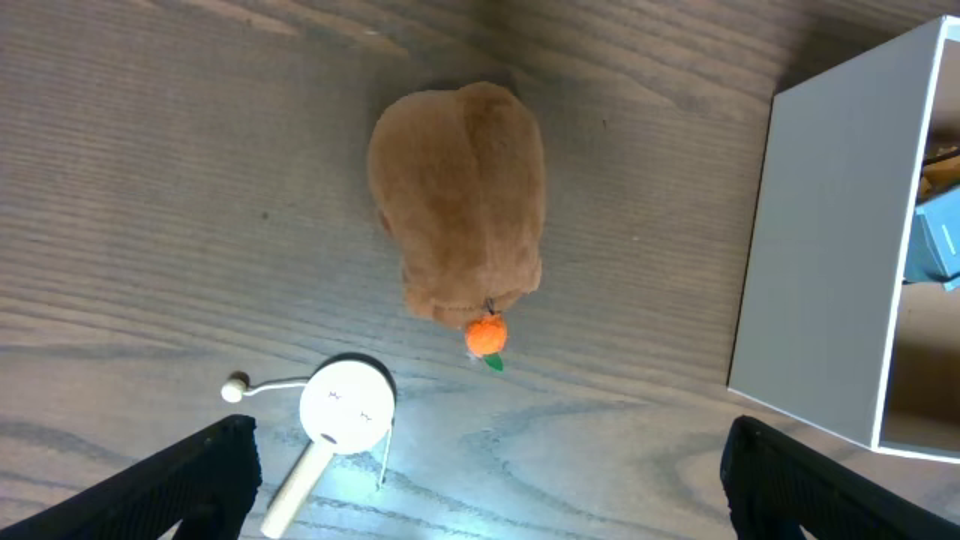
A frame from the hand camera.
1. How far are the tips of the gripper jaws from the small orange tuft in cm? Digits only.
14.0
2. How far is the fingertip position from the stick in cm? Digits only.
19.3
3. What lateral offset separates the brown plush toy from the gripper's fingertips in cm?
1.0 left
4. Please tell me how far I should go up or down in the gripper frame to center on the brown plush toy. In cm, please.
0.9 up
